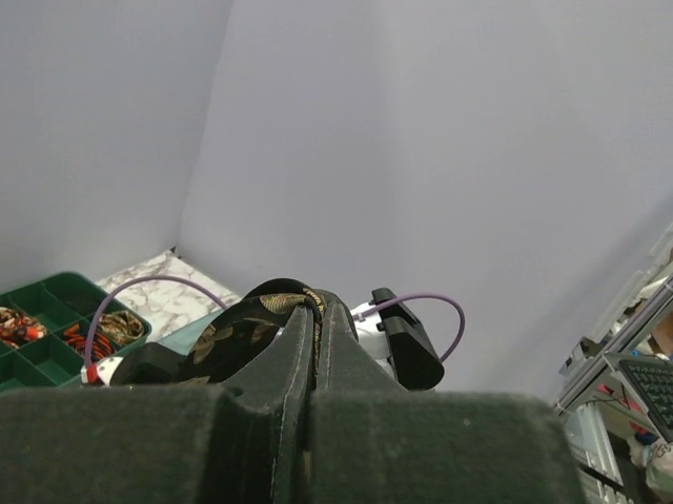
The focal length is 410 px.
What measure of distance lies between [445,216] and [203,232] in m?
0.656

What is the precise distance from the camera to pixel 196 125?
98.7 cm

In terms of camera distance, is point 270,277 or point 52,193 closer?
point 52,193

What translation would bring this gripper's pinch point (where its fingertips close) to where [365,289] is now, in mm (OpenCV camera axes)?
(72, 63, 898)

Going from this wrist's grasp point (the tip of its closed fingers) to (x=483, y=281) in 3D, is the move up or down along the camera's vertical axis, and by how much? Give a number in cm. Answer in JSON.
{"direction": "down", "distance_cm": 3.8}

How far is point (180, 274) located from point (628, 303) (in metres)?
1.050

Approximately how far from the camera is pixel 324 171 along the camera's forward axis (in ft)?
3.171

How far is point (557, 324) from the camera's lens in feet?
3.023

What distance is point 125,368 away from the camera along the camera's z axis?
0.501m

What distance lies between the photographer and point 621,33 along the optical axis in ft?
2.329

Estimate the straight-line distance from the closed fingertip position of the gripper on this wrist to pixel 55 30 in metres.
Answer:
0.705

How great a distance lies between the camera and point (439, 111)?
0.844 m

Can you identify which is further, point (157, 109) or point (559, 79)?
point (157, 109)

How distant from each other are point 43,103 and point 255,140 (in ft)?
1.460

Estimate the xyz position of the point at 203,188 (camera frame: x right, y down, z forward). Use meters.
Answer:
(-0.362, -0.183, 1.094)

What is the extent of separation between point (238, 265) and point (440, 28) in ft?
2.471

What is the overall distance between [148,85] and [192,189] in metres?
0.344

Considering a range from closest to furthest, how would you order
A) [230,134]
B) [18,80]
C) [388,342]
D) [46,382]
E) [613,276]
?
[388,342], [18,80], [46,382], [613,276], [230,134]

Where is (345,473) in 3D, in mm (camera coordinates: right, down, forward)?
(0, 16, 29)

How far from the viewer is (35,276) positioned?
79.0cm

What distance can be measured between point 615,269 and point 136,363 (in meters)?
0.897

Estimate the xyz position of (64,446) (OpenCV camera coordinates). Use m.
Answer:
(-0.021, 0.014, 0.031)

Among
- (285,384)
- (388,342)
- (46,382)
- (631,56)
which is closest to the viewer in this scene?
(285,384)

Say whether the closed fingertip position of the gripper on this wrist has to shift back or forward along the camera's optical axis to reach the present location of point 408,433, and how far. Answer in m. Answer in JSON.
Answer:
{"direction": "back", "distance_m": 0.118}

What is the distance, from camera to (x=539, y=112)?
789 millimetres

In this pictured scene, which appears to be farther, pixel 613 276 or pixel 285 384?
pixel 613 276

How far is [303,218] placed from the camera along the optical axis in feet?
3.368
